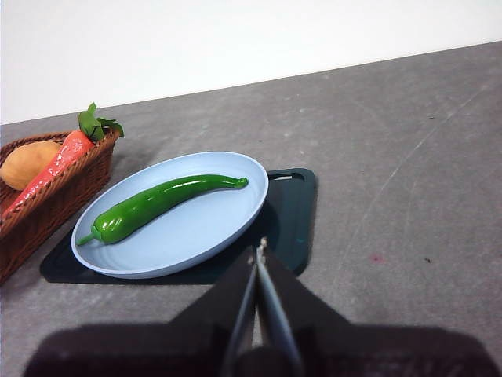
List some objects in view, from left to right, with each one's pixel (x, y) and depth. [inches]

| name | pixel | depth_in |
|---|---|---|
| brown wicker basket | [23, 229] | 14.0 |
| red carrot | [78, 142] | 18.0 |
| green chili pepper | [116, 224] | 13.7 |
| light blue plate | [190, 233] | 13.7 |
| black tray | [285, 217] | 13.4 |

